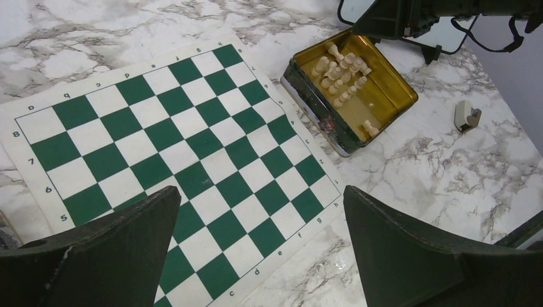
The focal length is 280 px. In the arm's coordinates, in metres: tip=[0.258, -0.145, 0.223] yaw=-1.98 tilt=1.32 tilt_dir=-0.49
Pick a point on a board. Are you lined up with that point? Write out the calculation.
Board: pixel (186, 147)
Spot straight below the gripper: (213, 242)
Offset right in the picture ≈ -0.045 m
Offset up in the picture ≈ 0.117 m
Picture right, in the arm's axes = (cos(yaw), sin(yaw)) = (cos(-1.98), sin(-1.98)) = (-0.398, -0.917)
Picture up, in the arm's axes = (-sin(yaw), cos(yaw)) = (0.917, -0.398)
Move = offset right * picture right + offset up * picture up = -0.045 * (-0.398, -0.917) + 0.117 * (0.917, -0.398) = (0.125, -0.005) m
New position = tip + move = (0.258, -0.145) + (0.125, -0.005) = (0.383, -0.150) m
Distance to move = sqrt(0.125^2 + (-0.005)^2) = 0.125 m
Lined up (within 0.02 m)? 0.125 >= 0.02, so no
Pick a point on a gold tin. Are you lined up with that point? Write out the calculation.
Gold tin: pixel (307, 102)
Spot straight below the gripper: (213, 242)
Offset right in the picture ≈ 0.123 m
Offset up in the picture ≈ 0.210 m
Picture right, in the arm's axes = (cos(yaw), sin(yaw)) = (cos(-1.98), sin(-1.98)) = (-0.398, -0.917)
Picture up, in the arm's axes = (-sin(yaw), cos(yaw)) = (0.917, -0.398)
Move = offset right * picture right + offset up * picture up = 0.123 * (-0.398, -0.917) + 0.210 * (0.917, -0.398) = (0.144, -0.196) m
New position = tip + move = (0.258, -0.145) + (0.144, -0.196) = (0.402, -0.341) m
Distance to move = sqrt(0.144^2 + (-0.196)^2) = 0.243 m
Lined up (within 0.02 m)? 0.243 >= 0.02, so no
